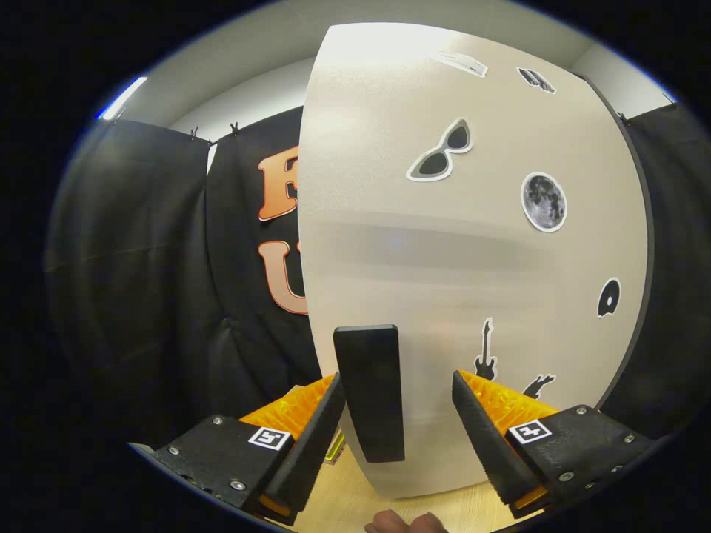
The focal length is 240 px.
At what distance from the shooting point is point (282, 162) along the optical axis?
2.497ft

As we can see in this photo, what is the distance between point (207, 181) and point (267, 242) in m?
0.514

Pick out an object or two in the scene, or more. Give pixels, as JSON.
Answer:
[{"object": "large pale cabinet door", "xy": [434, 245]}, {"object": "strip light", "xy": [124, 97]}, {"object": "black upright handle", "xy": [369, 392]}, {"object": "round grey moon", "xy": [544, 200]}, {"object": "light wooden counter", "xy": [352, 503]}, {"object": "electric guitar", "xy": [485, 350]}]

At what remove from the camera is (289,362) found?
83.1 centimetres

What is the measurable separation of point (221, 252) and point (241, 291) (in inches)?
7.46

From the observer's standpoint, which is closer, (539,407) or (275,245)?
(539,407)

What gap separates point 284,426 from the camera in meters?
0.082

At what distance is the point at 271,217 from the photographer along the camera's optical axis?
774 mm

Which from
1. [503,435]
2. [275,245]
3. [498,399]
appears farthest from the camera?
[275,245]

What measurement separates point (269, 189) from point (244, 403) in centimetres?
96.7

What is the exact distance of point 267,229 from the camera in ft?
2.570

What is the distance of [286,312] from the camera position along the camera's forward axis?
0.791m

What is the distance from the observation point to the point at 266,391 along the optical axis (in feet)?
2.758

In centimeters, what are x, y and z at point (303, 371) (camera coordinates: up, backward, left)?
(-43.5, -80.5, 20.7)

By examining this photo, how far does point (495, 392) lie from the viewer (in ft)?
0.314

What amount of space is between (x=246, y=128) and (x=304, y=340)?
41.51 inches

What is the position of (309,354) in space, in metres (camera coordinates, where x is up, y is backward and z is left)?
(-0.345, -0.780, 0.170)

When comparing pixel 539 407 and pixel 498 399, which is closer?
pixel 539 407
